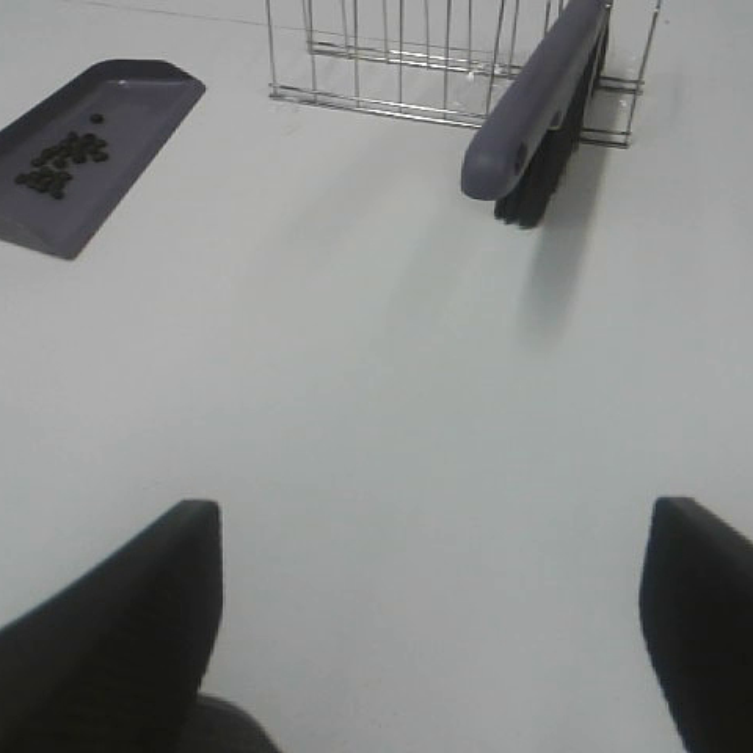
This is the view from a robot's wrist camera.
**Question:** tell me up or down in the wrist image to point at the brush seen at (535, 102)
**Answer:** up

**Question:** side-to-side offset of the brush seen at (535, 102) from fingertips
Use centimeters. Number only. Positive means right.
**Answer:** +6.5

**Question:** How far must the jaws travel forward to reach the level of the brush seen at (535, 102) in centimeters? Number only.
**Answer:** 35.5

